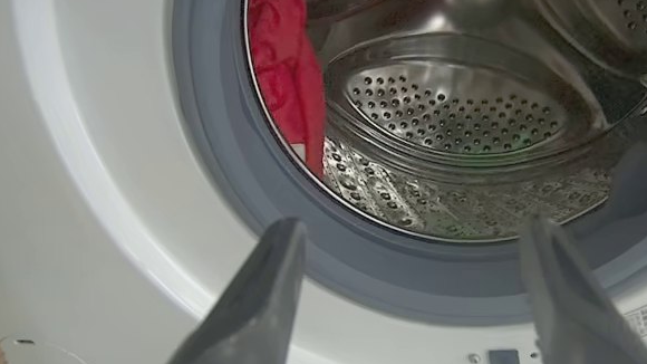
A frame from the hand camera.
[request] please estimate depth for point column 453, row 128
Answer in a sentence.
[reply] It's 738 mm away.
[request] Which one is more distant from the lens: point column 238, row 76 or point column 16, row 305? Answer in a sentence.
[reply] I'd go with point column 16, row 305.
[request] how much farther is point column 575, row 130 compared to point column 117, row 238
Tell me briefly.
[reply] by 285 mm
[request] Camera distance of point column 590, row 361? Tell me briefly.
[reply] Somewhere near 72 mm.
